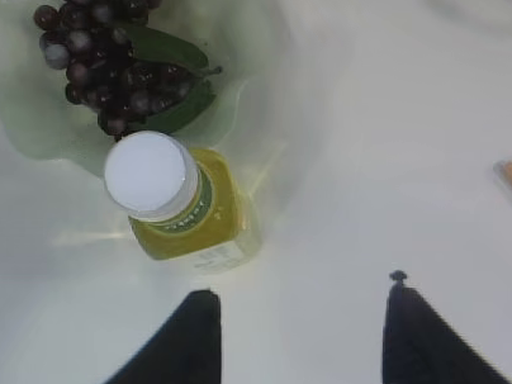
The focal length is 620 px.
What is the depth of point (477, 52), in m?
0.51
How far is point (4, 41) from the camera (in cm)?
48.0
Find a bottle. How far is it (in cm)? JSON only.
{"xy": [181, 199], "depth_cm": 29.0}
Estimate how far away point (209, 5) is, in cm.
51.1
